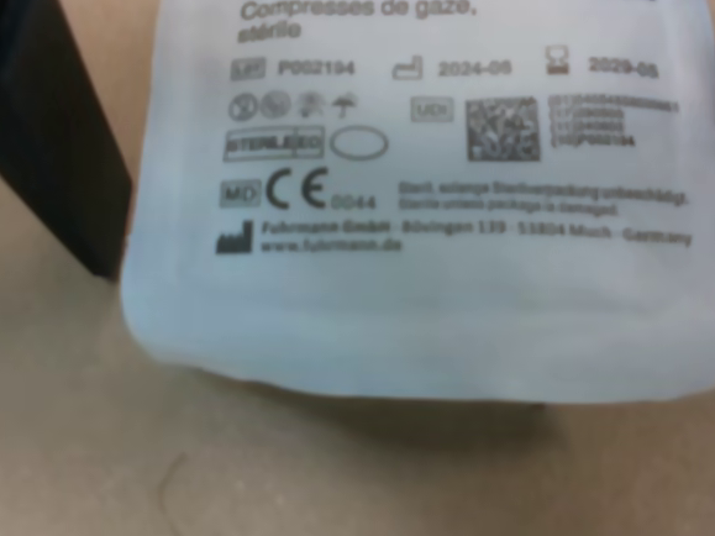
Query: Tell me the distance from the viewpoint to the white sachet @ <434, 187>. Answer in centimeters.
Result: Around 8.7 centimeters
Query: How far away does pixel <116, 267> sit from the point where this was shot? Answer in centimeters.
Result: Around 11.5 centimeters
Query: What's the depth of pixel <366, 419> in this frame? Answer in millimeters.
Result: Around 107 millimeters
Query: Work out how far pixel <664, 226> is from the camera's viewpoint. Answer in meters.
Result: Around 0.086 meters
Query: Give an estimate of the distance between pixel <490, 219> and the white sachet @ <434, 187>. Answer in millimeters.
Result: Around 7 millimeters
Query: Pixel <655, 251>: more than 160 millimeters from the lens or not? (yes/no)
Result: No
